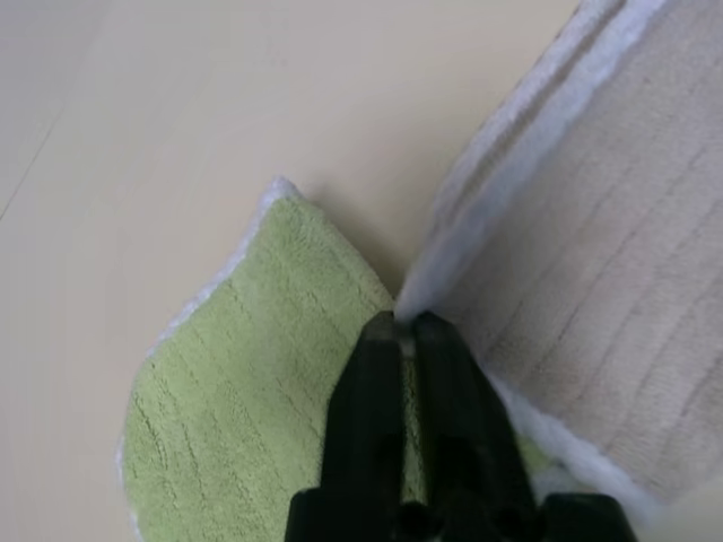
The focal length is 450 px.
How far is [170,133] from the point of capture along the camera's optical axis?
238 mm

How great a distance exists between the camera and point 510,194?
0.418 ft

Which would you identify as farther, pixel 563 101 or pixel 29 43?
pixel 29 43

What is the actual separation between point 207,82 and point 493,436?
0.227m

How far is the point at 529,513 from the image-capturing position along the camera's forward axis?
0.201 ft

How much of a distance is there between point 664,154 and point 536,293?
0.175 feet

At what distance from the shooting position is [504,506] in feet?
0.202

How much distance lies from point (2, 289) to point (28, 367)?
5.9 centimetres

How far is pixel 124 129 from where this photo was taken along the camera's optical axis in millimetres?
253

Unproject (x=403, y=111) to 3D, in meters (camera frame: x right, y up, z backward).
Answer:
(0.018, 0.068, -0.185)

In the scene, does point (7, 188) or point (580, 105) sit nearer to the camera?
point (580, 105)

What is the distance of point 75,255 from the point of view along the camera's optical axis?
261mm

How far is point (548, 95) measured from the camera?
0.126 metres

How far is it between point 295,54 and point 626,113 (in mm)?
149

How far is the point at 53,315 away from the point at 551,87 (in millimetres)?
287

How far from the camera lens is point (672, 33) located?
0.123 m

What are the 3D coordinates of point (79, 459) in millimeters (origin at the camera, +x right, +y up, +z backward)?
(-155, -101, -242)

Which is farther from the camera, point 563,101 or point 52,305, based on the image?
point 52,305

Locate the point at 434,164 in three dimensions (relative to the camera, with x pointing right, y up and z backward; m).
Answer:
(0.029, 0.044, -0.177)

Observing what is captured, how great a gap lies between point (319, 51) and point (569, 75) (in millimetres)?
121

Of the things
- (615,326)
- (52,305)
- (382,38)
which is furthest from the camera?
(52,305)

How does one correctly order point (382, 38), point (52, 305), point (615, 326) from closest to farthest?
point (615, 326), point (382, 38), point (52, 305)

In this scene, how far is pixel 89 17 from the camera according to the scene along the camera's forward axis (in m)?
0.274
